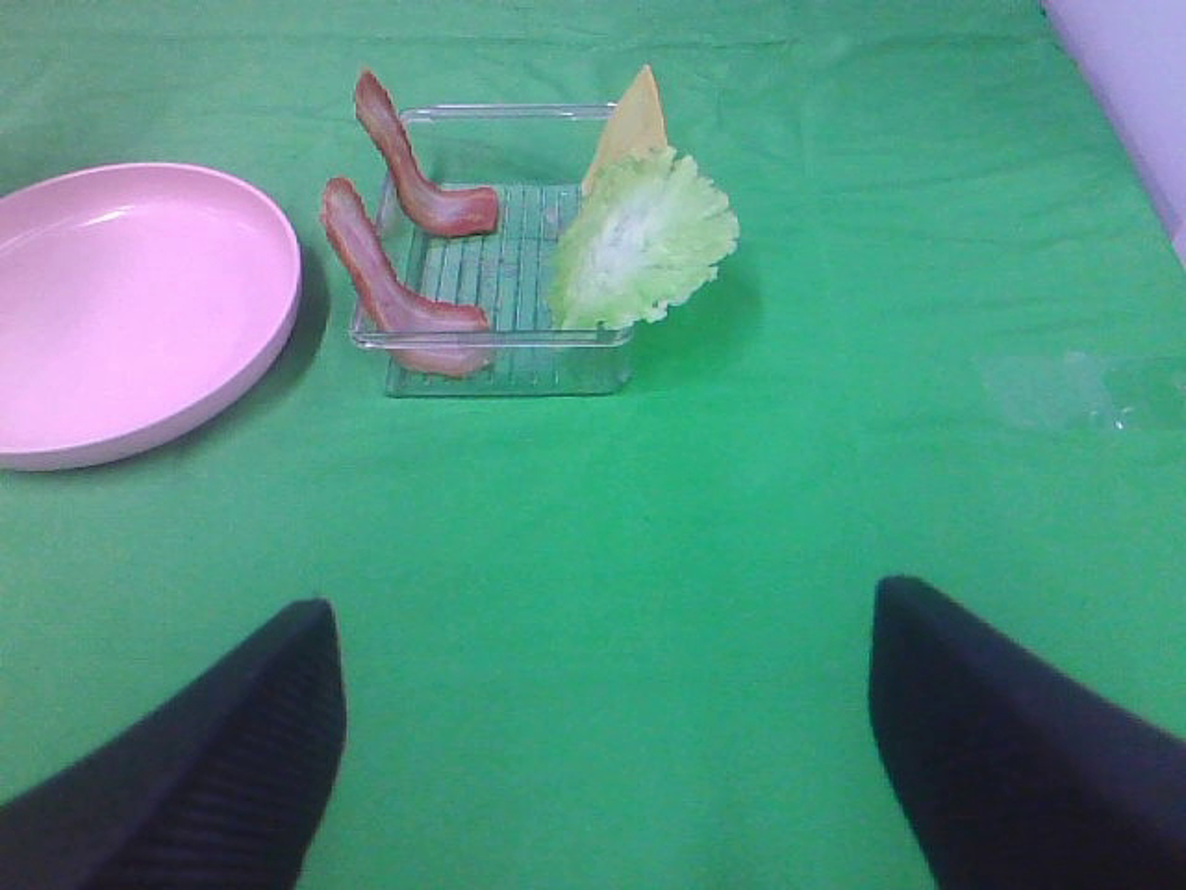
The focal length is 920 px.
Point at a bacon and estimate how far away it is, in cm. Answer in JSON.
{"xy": [458, 212], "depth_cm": 53.5}
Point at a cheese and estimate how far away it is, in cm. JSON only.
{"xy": [636, 128], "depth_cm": 49.2}
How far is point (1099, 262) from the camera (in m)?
0.516
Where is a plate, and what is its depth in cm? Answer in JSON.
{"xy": [151, 277], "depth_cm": 50.7}
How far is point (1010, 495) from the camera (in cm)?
41.7
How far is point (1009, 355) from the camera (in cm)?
47.2
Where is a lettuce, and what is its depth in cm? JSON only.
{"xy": [653, 230], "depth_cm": 45.1}
